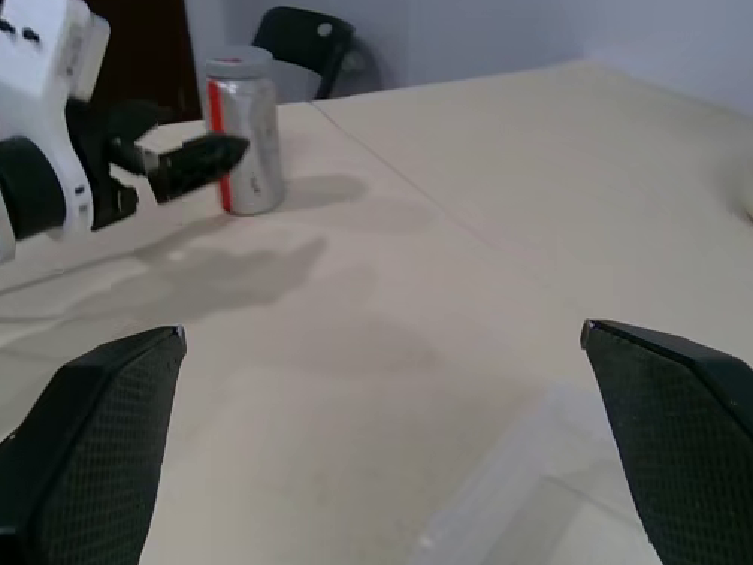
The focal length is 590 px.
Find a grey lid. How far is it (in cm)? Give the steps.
Position in the image: (235, 62)
Opposite edges: (206, 62), (271, 62)
Size in pixels = 271 - 206 = 65 px
True size ≈ 4.4 cm
Distance = focal length × true size / size in pixels = 590 × 4.4 / 65 = 39.9 cm
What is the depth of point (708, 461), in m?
0.07
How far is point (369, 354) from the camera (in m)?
0.32
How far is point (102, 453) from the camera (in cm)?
6.8
